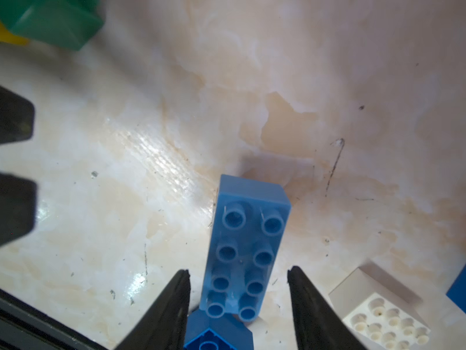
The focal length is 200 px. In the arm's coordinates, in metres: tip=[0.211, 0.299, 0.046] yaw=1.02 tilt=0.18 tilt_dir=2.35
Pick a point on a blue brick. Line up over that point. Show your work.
Blue brick: pixel (252, 210)
Where the gripper would land: (241, 282)
Offset right in the image: about 0.005 m
Offset up in the image: about 0.037 m
Image right, in the arm's axes = (cos(yaw), sin(yaw)) = (cos(1.02), sin(1.02)) = (0.523, 0.852)
Image up, in the arm's axes = (-sin(yaw), cos(yaw)) = (-0.852, 0.523)
Move = offset right * image right + offset up * image up = 0.005 * (0.523, 0.852) + 0.037 * (-0.852, 0.523) = (-0.029, 0.024) m
New position = tip + move = (0.211, 0.299) + (-0.029, 0.024) = (0.182, 0.323) m
Length of the move = sqrt((-0.029)^2 + 0.024^2) = 0.038 m
Lined up before the move (within 0.02 m)? 0.038 >= 0.02, so no
